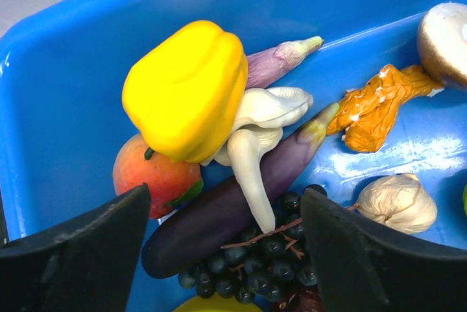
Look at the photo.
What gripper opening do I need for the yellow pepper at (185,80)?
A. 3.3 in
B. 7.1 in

A. 3.3 in

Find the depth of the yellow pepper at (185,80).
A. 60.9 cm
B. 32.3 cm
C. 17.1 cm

C. 17.1 cm

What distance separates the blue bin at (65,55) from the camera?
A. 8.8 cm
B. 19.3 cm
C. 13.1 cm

B. 19.3 cm

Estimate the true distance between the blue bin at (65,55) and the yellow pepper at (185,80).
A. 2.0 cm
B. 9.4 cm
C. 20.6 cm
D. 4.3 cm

B. 9.4 cm

